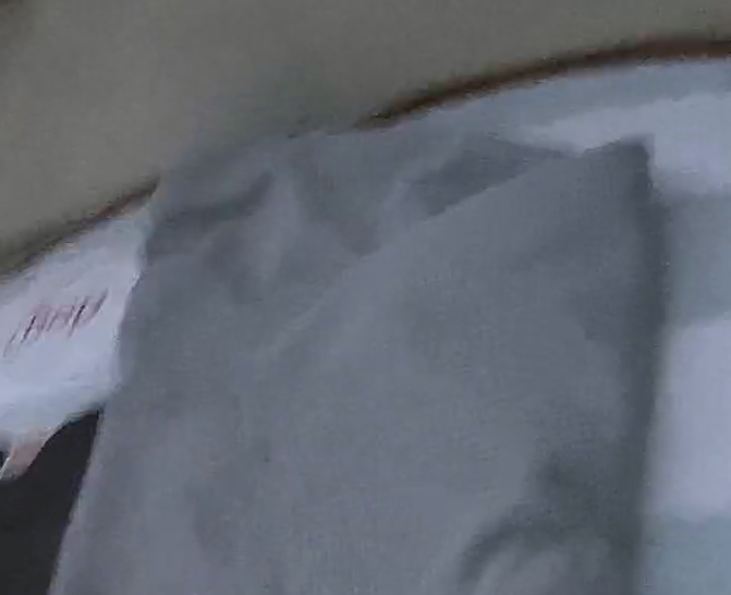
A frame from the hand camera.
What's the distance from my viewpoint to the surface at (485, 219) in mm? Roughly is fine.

272mm

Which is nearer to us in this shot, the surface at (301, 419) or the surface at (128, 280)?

the surface at (301, 419)

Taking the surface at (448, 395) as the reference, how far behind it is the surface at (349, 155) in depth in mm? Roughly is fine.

113mm

